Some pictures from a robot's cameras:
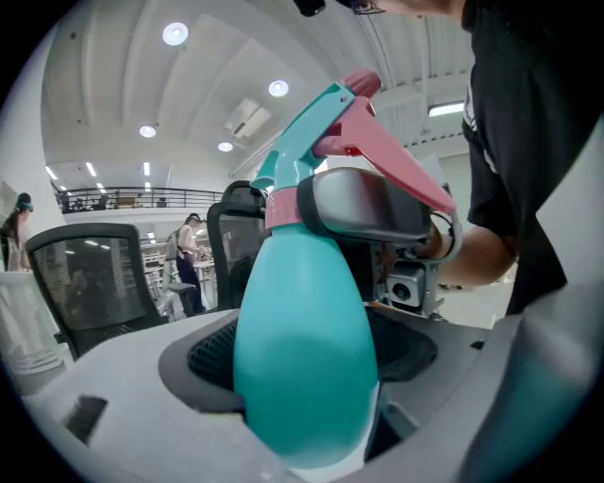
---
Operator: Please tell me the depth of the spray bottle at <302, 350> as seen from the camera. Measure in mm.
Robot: 62 mm.
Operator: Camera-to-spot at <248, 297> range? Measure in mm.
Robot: About 83 mm from the camera.
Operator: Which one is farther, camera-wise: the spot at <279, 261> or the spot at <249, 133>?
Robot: My answer is the spot at <249, 133>.
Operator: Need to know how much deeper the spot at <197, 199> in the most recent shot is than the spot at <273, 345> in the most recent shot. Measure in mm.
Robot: It's 4455 mm farther away.
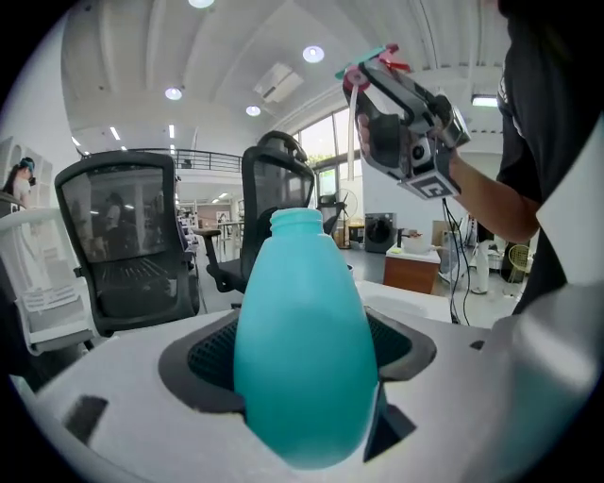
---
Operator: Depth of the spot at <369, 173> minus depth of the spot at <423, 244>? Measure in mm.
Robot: It's 2325 mm farther away.
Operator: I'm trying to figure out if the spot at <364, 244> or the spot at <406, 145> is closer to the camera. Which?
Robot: The spot at <406, 145> is nearer the lens.
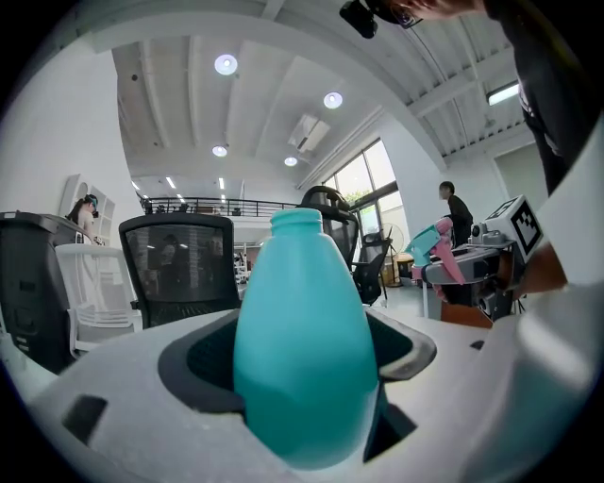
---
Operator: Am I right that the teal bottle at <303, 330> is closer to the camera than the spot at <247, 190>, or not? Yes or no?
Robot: yes
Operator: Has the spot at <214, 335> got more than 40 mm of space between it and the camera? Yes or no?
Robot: yes
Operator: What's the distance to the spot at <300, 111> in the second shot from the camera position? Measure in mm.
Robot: It's 3815 mm away.
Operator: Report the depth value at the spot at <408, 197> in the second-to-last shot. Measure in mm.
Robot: Looks like 2792 mm.
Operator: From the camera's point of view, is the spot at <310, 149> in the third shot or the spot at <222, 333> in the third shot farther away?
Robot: the spot at <310, 149> in the third shot
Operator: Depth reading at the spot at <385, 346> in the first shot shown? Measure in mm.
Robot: 71 mm, roughly.
